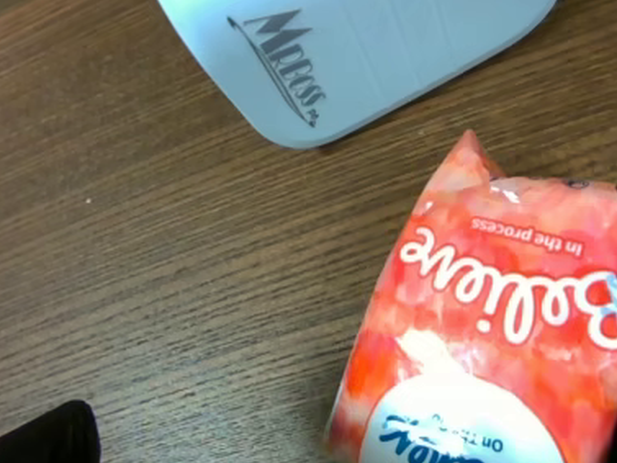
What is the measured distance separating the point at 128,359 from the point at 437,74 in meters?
0.12

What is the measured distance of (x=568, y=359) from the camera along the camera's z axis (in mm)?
83

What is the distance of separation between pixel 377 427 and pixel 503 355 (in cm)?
2.6

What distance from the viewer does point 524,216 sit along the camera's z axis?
9.3cm

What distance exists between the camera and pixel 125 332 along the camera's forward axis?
0.541 ft

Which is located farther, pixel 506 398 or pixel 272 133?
pixel 272 133

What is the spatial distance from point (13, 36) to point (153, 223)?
118 millimetres

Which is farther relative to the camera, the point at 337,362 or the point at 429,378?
the point at 337,362

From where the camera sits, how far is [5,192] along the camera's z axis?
0.662 feet

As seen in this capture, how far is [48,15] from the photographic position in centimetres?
22.3

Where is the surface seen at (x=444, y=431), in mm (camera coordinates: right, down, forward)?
(23, 34, 88)

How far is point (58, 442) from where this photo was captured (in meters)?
0.09

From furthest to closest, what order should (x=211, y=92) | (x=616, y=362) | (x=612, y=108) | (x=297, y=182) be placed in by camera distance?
(x=211, y=92) > (x=297, y=182) > (x=612, y=108) > (x=616, y=362)

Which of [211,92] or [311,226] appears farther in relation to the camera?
[211,92]

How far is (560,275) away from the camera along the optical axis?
8.7 centimetres

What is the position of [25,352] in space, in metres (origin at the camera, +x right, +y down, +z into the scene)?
(-0.090, 0.039, 0.177)

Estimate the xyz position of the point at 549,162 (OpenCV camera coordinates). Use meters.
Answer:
(0.063, -0.018, 0.133)

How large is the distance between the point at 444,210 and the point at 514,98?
6.1 centimetres

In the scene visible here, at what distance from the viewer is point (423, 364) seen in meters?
0.09

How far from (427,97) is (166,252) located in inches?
3.62

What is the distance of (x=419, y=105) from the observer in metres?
0.15

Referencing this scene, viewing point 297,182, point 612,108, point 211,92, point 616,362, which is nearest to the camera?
point 616,362

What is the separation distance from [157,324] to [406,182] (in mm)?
84
